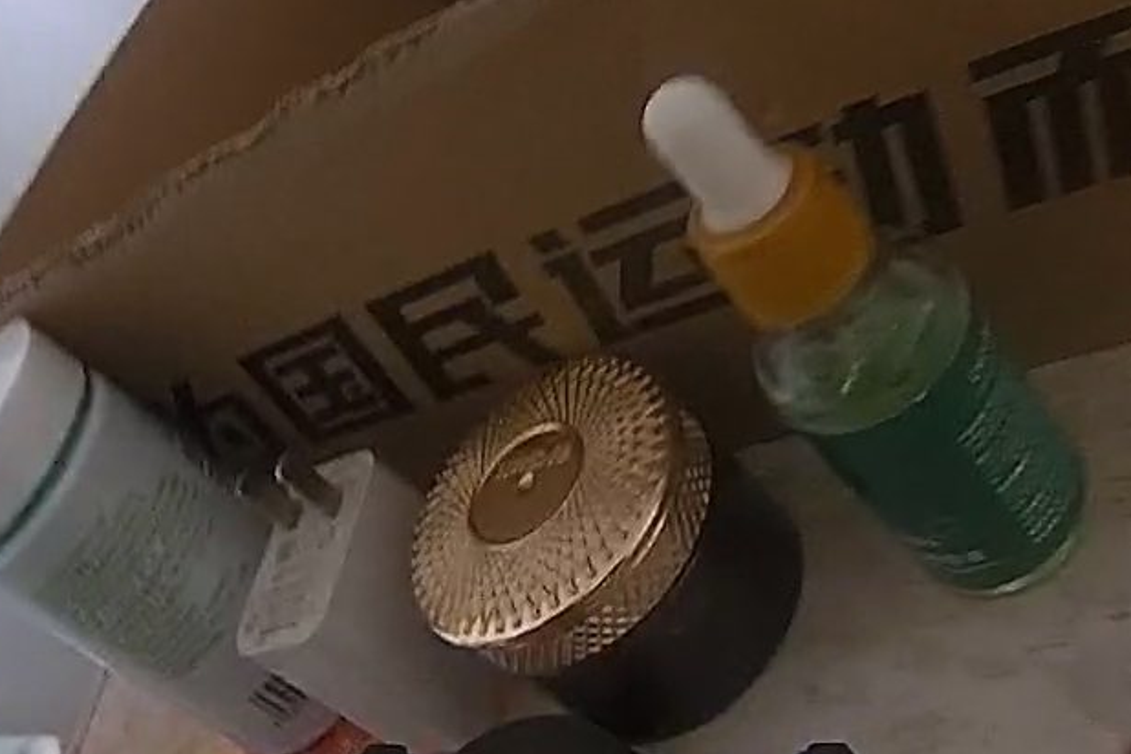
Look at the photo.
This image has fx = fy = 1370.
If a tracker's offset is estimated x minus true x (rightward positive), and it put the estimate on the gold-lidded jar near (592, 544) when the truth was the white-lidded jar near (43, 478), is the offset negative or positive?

positive

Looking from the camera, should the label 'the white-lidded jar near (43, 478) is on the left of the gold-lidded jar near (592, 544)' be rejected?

no

